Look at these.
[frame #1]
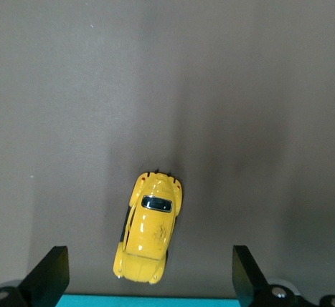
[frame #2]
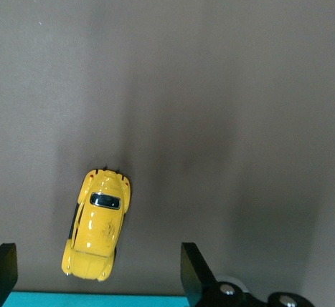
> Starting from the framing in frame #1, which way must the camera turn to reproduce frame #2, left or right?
right
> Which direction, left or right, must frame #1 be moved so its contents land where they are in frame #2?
left
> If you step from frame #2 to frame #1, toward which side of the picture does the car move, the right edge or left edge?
right edge
